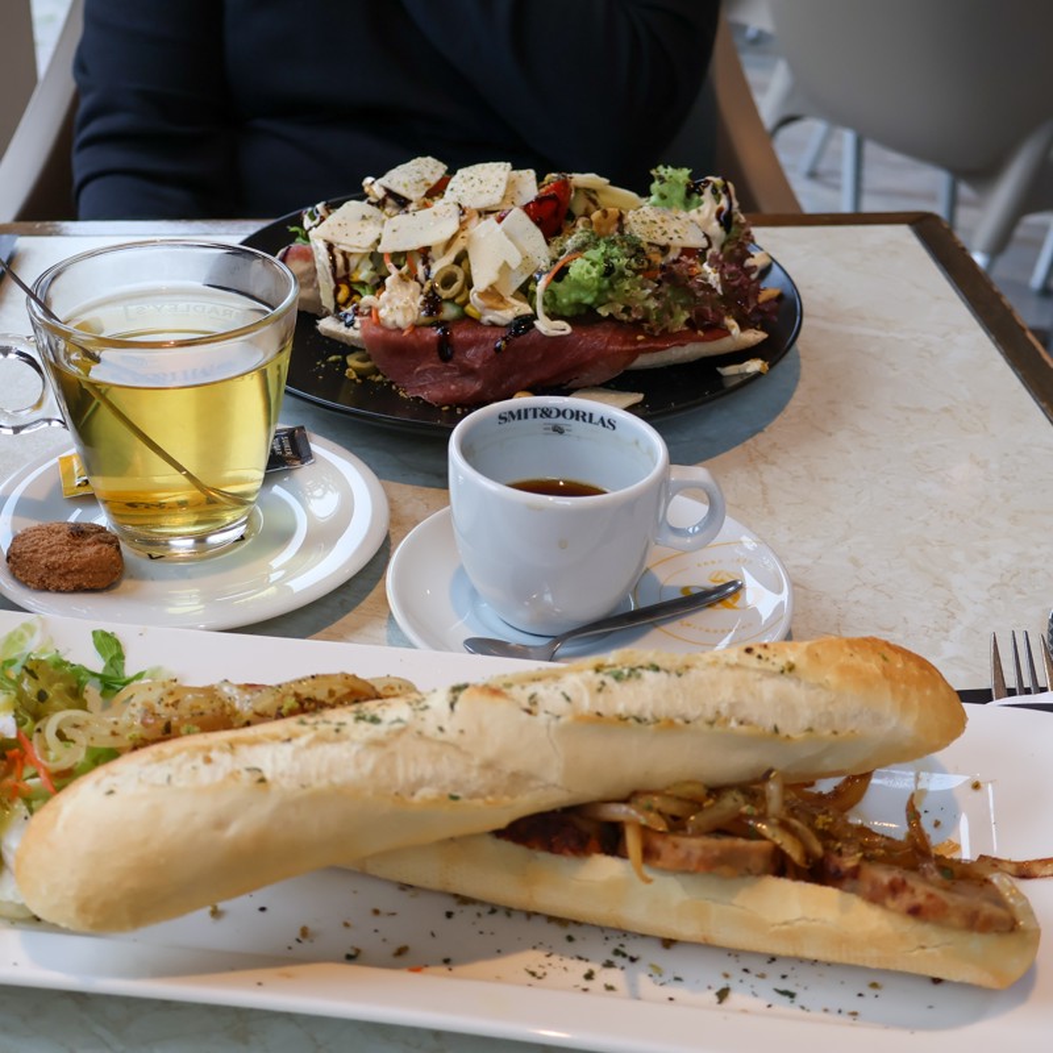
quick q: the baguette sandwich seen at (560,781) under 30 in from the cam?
Yep
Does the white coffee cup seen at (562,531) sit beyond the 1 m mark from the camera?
Nope
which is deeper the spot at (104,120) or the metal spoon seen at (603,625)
spot at (104,120)
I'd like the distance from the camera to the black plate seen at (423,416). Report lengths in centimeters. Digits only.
76.3
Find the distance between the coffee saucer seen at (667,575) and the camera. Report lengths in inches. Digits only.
26.8
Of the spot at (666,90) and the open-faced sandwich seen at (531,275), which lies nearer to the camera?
open-faced sandwich seen at (531,275)
